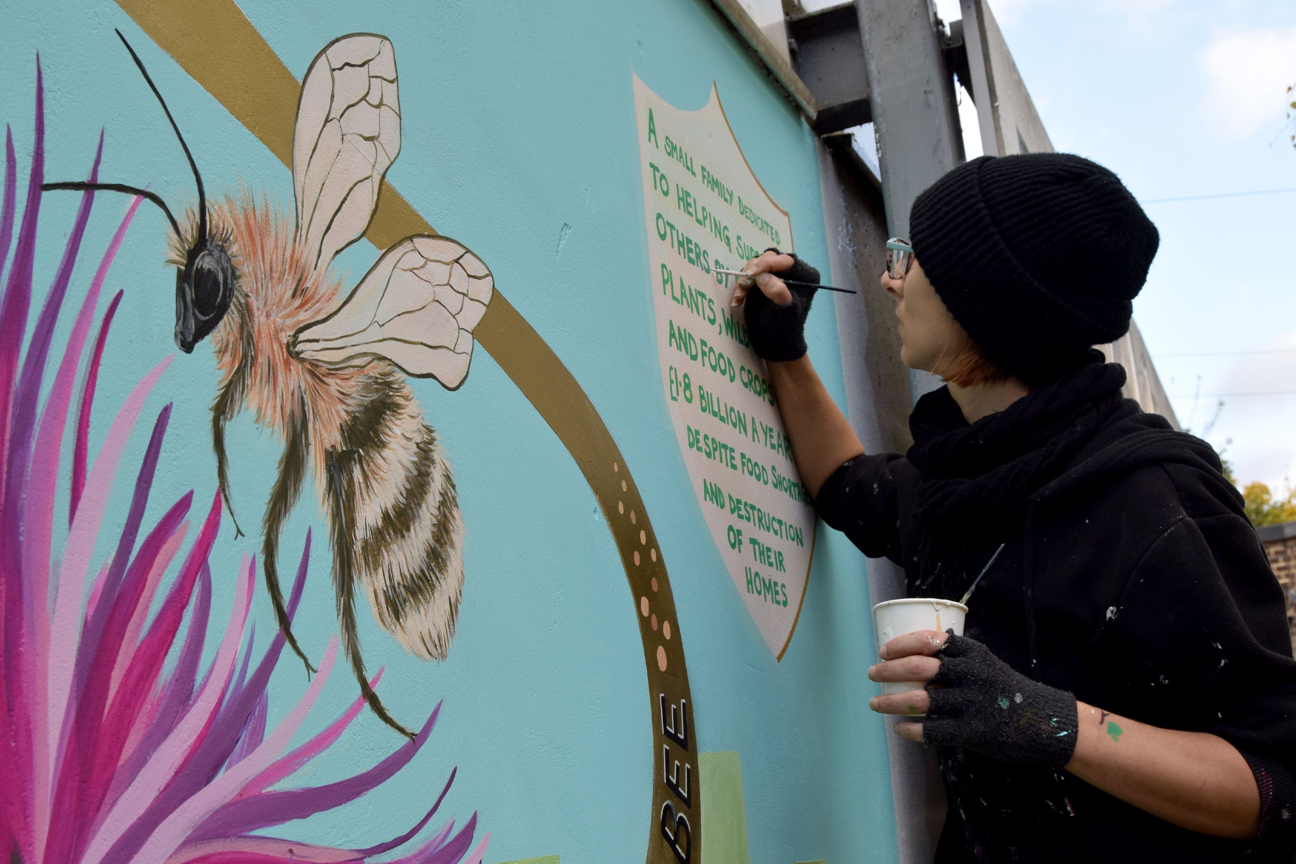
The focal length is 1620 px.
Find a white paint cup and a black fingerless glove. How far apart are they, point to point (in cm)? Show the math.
White paint cup: at (911, 622), depth ≈ 154.1 cm
Black fingerless glove: at (997, 709), depth ≈ 147.9 cm
Gap across the image ≈ 9.9 cm
Depth gap = 154.1 − 147.9 = 6.2 cm
Distance = √(gap across the image² + depth gap²) = √(9.9² + 6.2²) = 11.7 cm
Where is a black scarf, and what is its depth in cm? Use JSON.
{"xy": [997, 464], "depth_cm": 171.8}
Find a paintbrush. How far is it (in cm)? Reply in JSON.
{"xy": [788, 281], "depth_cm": 193.3}
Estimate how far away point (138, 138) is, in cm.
114.9
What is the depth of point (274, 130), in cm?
124.7
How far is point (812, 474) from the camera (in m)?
2.021
